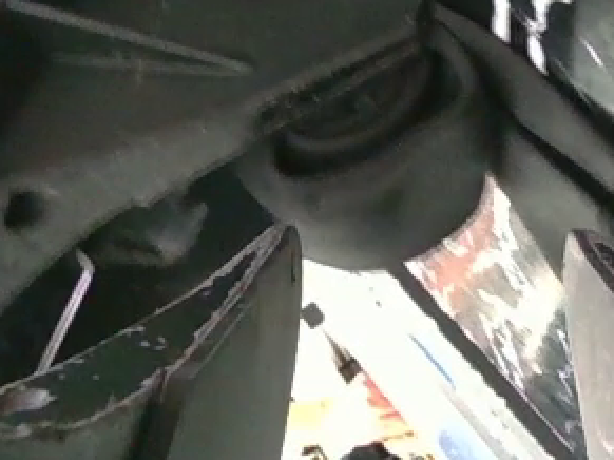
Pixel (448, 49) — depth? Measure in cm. 16.2
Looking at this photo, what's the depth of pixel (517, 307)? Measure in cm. 25.8
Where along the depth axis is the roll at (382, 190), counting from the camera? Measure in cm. 16.5
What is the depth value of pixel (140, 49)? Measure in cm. 16.1
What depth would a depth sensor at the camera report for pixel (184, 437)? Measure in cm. 8.4
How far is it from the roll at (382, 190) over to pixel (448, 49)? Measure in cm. 3.1
